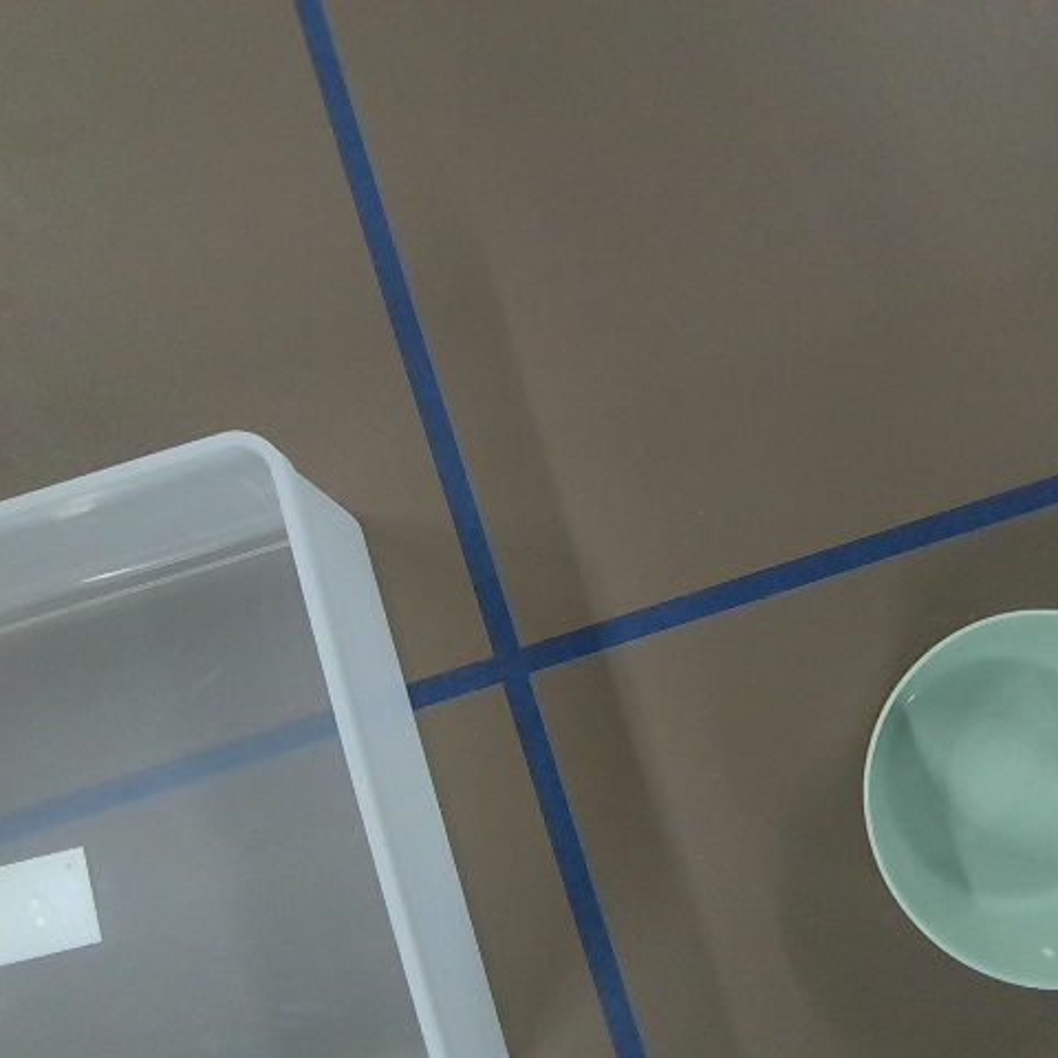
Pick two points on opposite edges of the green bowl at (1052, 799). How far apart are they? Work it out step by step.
Real size: about 12.4 cm
Edges: (1051, 611), (1051, 988)
Size in the image = 988 - 611 = 377 px
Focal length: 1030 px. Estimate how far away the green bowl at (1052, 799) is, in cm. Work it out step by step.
Depth = focal length * real size / size in the image = 1030 * 12.4 / 377 = 33.9 cm
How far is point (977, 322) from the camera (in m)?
0.387
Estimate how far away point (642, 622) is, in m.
0.379
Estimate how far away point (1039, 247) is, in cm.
38.9
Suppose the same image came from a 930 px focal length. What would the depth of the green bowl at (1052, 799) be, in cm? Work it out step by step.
Depth = focal length * real size / size in the image = 930 * 12.4 / 377 = 30.6 cm
